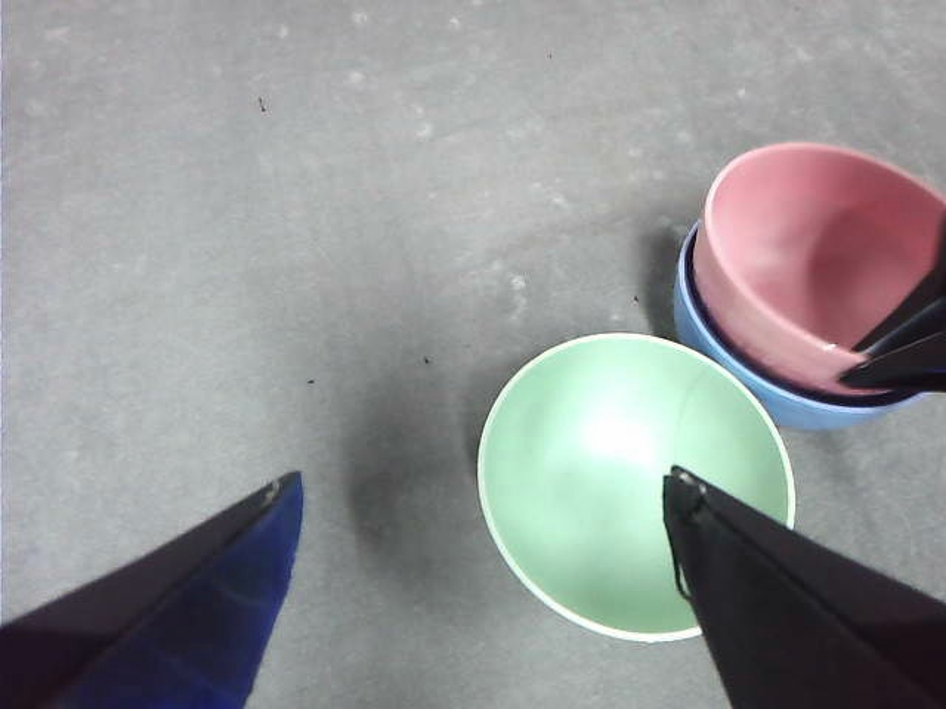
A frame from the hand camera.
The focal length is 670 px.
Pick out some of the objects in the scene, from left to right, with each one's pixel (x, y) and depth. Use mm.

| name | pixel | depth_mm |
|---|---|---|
| green plate | [577, 449] | 387 |
| blue bowl | [788, 405] | 336 |

